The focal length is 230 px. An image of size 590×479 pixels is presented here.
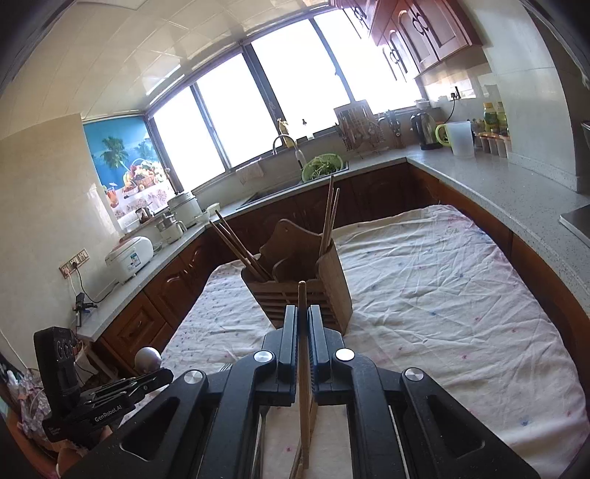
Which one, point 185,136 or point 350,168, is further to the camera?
point 185,136

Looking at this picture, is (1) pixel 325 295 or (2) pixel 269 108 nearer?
(1) pixel 325 295

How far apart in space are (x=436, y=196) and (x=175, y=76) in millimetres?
2499

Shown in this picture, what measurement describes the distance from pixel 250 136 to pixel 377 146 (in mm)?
1163

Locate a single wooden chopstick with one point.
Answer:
[303, 354]

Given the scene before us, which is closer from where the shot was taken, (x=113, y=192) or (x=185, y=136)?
(x=113, y=192)

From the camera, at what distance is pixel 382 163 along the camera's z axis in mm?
1140

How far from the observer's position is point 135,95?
4.504ft

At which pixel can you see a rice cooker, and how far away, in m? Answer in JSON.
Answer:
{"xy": [129, 258], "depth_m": 1.114}

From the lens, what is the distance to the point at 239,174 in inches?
73.57

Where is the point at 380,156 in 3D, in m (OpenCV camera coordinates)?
(0.523, -0.629, 1.316)

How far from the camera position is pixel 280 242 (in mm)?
377

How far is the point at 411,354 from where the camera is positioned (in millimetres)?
260

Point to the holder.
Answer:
[306, 291]

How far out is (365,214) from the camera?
1.32m

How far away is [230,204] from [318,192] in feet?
3.12

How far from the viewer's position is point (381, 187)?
47.65 inches

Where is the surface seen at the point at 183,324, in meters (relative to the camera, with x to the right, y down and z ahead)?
(-0.322, 0.200, 0.550)

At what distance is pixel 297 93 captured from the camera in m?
1.62

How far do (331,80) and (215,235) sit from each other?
161.3 cm
